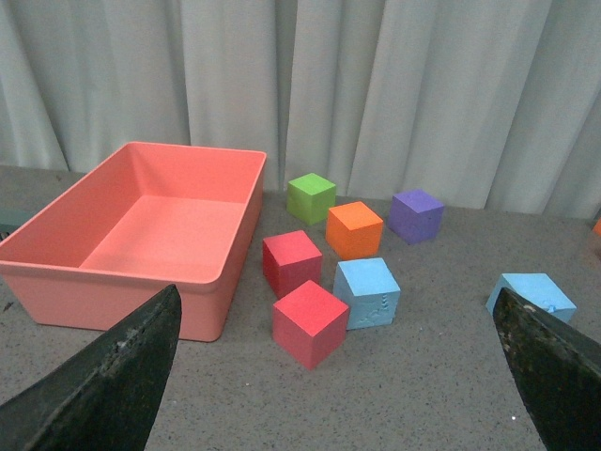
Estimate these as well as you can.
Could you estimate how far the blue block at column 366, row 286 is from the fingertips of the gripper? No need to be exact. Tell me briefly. 341 mm in a straight line.
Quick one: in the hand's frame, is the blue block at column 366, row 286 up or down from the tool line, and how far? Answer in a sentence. You'd move 202 mm down.
